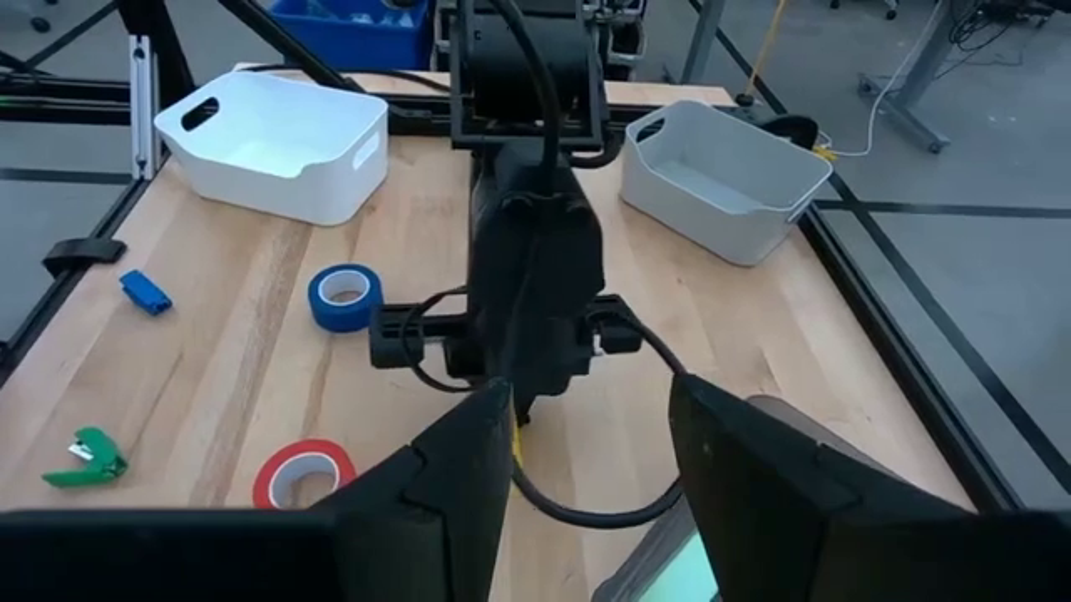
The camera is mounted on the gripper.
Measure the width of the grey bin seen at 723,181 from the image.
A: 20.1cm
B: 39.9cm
A: 20.1cm

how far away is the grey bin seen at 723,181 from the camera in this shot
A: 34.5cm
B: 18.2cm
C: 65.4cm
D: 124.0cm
C: 65.4cm

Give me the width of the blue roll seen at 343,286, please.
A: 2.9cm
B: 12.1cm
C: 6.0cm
C: 6.0cm

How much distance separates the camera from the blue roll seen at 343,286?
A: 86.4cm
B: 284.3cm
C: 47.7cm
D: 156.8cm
C: 47.7cm

